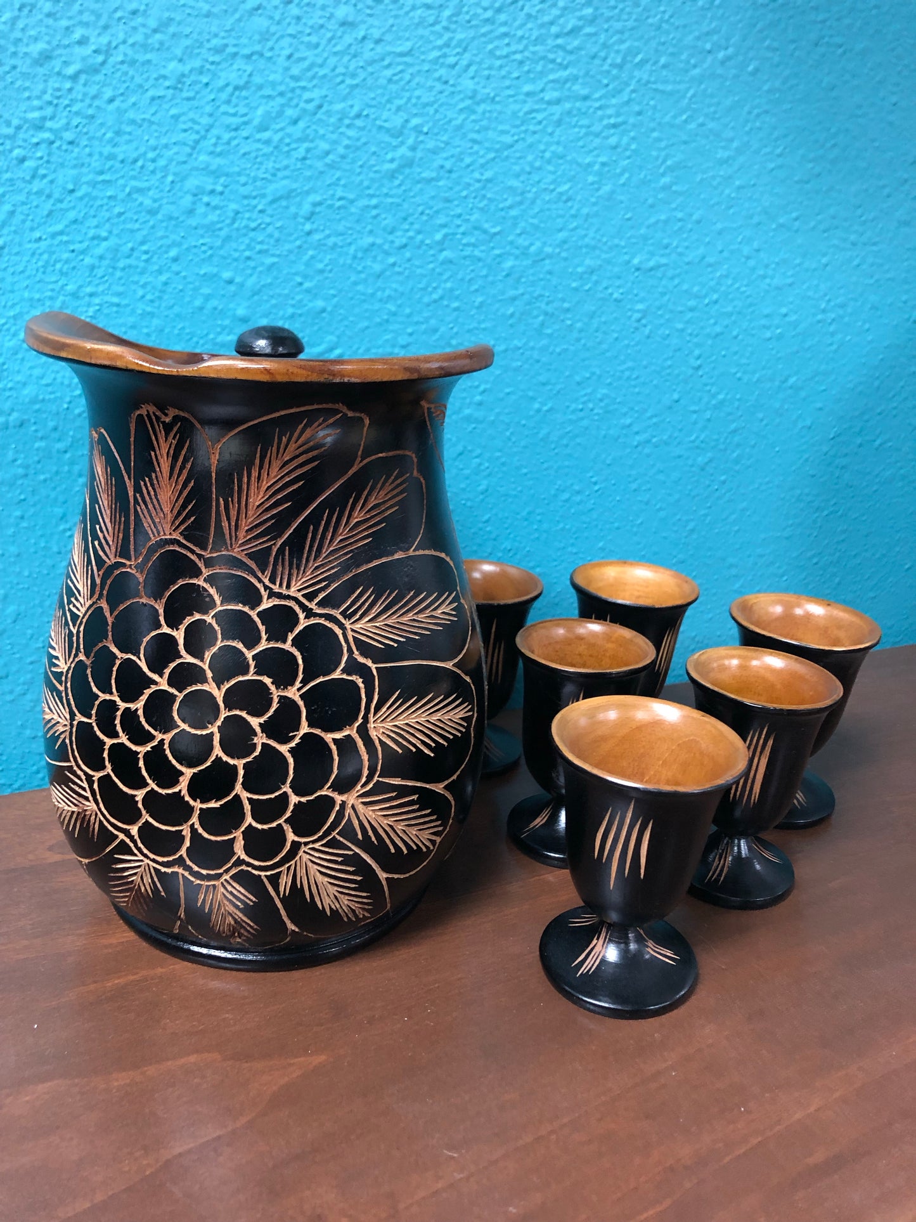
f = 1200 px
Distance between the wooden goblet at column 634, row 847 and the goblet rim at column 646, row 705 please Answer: Approx. 2.6 inches
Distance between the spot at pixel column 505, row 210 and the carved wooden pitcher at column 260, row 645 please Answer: Approx. 10.7 inches
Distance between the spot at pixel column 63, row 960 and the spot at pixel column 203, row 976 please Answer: Approx. 2.0 inches
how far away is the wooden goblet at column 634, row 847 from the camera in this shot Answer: Approx. 15.6 inches
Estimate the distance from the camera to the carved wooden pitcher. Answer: Approx. 14.6 inches
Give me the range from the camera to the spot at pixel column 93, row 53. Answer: Approx. 17.9 inches
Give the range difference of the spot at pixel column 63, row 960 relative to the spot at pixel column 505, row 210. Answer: Approx. -4.7 inches
